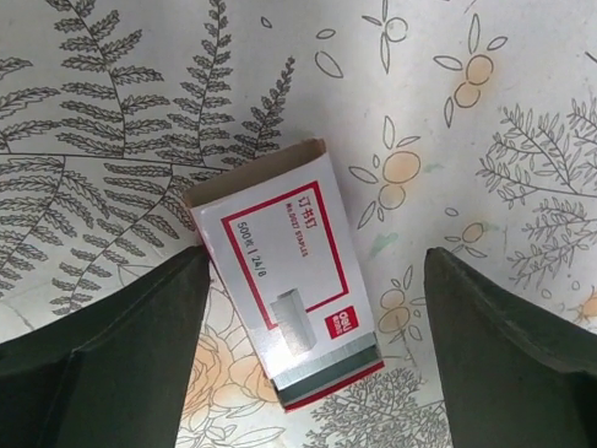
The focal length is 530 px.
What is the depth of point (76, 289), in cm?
14.1
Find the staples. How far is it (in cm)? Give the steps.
Location: (287, 271)
Edges: (233, 303), (354, 249)
Apparent size = sqrt((354 - 233)**2 + (303 - 249)**2) = 133 px
Physical size ~ 3.8 cm
Distance from the camera = focal length * physical size / apparent size = 530 * 3.8 / 133 = 15.1 cm
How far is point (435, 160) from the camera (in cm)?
16.5
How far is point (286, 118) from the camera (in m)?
0.14
